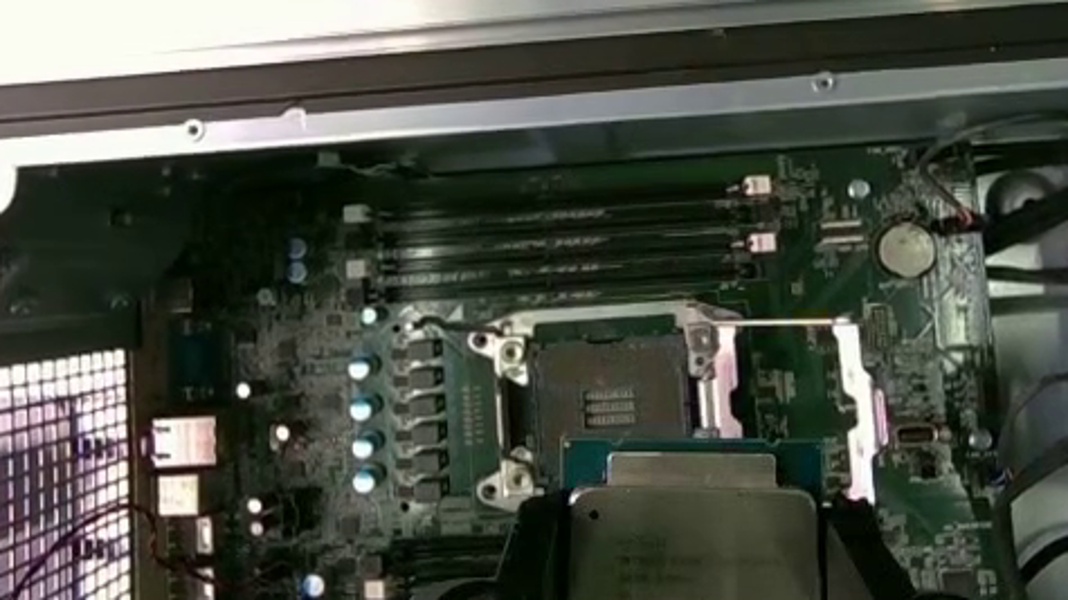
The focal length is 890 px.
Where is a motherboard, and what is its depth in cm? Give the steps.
Pixel: (403, 338)
Edges: (170, 388), (992, 375)
Span in pixels = sqrt((992 - 170)^2 + (388 - 375)^2) = 822 px
Actual span ≈ 30.5 cm
Depth = focal length * actual span / span in pixels = 890 * 30.5 / 822 = 33.0 cm
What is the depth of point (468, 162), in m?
0.339
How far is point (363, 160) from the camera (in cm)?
31.7
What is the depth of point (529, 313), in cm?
33.5
